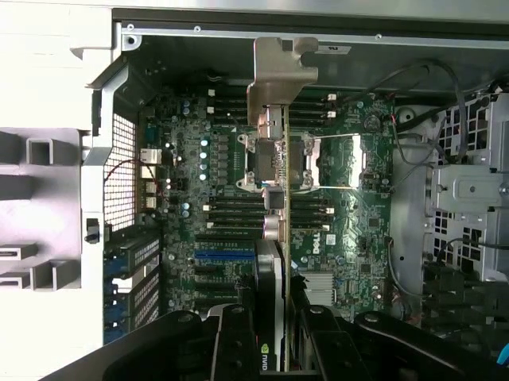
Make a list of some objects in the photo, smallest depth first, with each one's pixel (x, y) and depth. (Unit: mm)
1. green motherboard: [207, 194], 386 mm
2. silver heatsink: [320, 290], 389 mm

